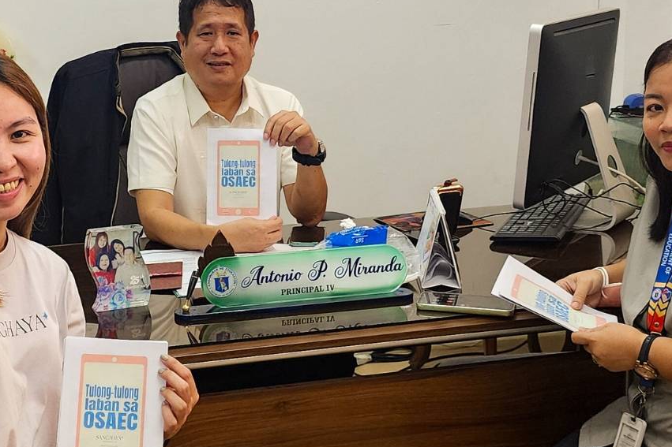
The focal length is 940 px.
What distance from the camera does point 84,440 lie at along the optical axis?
56.0 inches

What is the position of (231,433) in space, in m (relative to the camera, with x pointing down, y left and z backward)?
(0.41, 0.20, -1.81)

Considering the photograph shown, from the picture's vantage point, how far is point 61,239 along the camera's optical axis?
9.27 feet

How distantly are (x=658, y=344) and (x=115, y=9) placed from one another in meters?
2.54

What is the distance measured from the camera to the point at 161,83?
280 centimetres

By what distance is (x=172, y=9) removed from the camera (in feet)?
11.8

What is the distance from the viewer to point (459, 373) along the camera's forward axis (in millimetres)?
1945

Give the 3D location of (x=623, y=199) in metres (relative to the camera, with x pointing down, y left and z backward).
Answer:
(-0.07, -0.79, -2.59)

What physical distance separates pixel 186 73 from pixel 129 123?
253 millimetres

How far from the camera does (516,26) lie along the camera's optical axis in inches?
163

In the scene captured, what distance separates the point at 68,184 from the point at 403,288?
1235 mm

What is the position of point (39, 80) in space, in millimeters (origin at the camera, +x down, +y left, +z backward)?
(-526, 1091, -3508)

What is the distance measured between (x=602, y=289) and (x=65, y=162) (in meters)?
1.59

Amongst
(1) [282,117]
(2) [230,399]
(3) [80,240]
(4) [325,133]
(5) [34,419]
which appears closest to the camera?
(5) [34,419]

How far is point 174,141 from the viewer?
255 cm

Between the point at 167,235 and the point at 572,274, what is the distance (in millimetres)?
980

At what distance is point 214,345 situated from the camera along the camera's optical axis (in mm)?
1698

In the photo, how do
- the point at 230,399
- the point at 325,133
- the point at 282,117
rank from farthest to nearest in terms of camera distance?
the point at 325,133 > the point at 282,117 > the point at 230,399

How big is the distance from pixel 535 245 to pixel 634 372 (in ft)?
1.82

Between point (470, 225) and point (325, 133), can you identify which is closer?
point (470, 225)

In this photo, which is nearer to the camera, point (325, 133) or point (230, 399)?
point (230, 399)

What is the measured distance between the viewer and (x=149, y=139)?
8.31ft

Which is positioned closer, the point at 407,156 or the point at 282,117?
the point at 282,117
